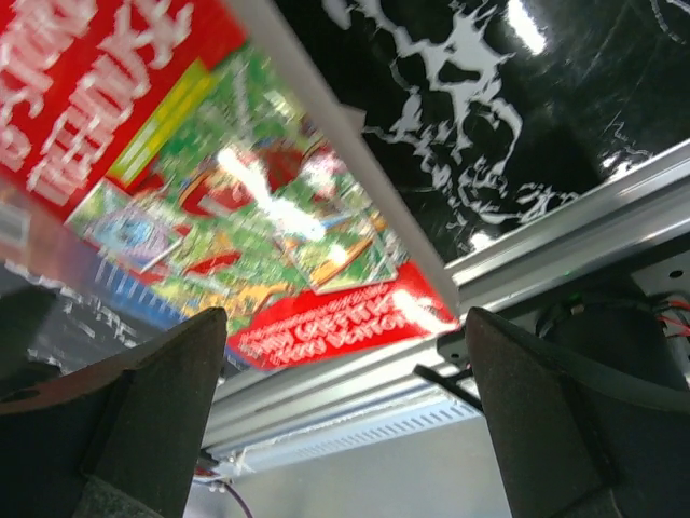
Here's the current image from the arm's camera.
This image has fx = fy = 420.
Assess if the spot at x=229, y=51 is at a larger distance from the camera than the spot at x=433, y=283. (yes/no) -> No.
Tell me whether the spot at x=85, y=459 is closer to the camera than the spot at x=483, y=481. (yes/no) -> Yes.
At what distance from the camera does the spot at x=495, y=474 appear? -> 48.3 cm.
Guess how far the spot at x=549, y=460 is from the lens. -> 9.0 cm.
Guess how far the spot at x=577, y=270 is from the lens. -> 24.2 cm.
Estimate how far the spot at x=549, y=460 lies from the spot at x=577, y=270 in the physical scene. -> 18.0 cm.
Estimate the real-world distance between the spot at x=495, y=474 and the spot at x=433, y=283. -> 40.5 cm.
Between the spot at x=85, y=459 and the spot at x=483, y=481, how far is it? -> 53.2 cm.
